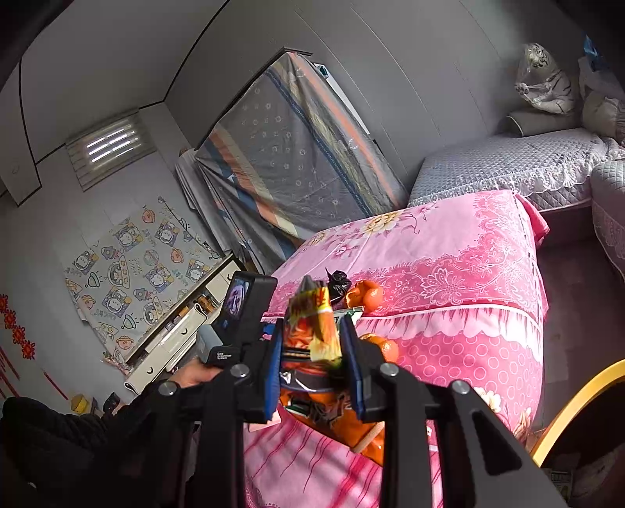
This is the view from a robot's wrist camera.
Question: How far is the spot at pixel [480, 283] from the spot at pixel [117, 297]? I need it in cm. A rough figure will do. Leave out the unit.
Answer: 271

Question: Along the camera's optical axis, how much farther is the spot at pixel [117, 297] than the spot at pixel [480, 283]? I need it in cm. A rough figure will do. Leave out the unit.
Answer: 154

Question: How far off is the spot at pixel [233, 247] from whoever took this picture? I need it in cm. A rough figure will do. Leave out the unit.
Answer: 273

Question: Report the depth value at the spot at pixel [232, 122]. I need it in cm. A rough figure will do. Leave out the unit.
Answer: 165

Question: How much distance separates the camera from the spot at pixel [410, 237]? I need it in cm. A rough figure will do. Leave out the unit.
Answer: 51

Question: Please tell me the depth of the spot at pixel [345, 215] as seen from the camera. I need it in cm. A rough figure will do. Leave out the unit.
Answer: 173

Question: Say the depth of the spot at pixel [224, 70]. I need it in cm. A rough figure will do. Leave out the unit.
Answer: 182

